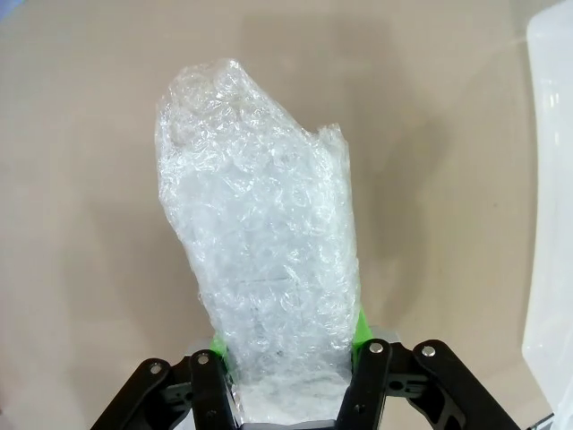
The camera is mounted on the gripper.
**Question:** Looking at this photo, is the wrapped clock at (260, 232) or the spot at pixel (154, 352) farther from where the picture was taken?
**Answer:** The spot at pixel (154, 352), I'd say.

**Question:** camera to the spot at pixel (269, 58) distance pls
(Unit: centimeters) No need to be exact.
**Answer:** Somewhere near 15 centimeters.

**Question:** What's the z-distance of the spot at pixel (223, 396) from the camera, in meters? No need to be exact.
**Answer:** 0.08 meters, roughly.

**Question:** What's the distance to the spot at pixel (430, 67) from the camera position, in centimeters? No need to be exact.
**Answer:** About 16 centimeters from the camera.

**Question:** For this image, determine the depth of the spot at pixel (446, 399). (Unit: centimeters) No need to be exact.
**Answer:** Looks like 8 centimeters.

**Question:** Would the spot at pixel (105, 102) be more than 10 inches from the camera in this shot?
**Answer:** Nope

